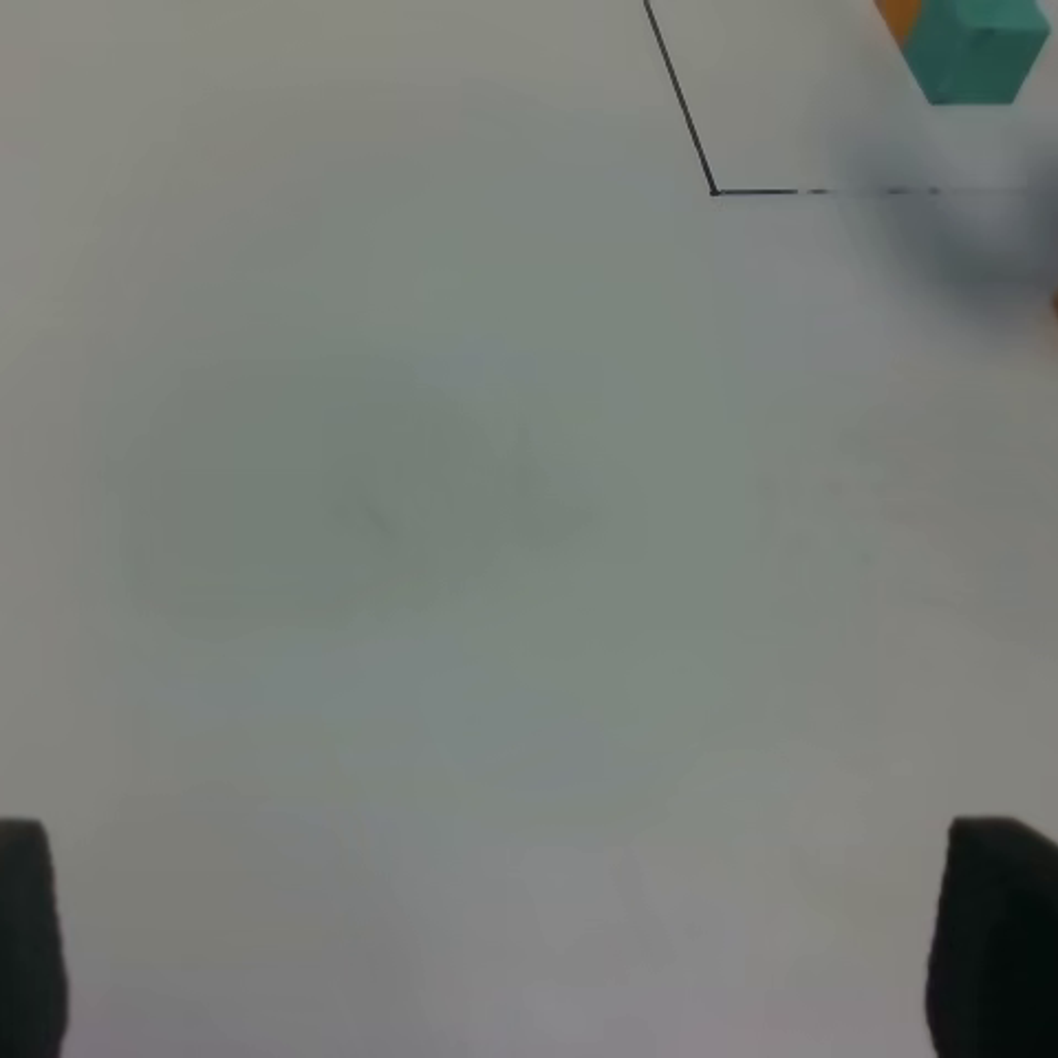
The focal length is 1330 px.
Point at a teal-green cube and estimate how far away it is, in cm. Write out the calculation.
Pixel: (970, 49)
Edges: (904, 52), (1039, 52)
Size in the image = 1039 - 904 = 135 px
Physical size ≈ 5.5 cm
Depth = focal length * physical size / size in the image = 1330 * 5.5 / 135 = 54.2 cm
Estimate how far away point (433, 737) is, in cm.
38.3
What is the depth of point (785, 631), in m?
0.42
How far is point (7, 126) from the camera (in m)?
0.50
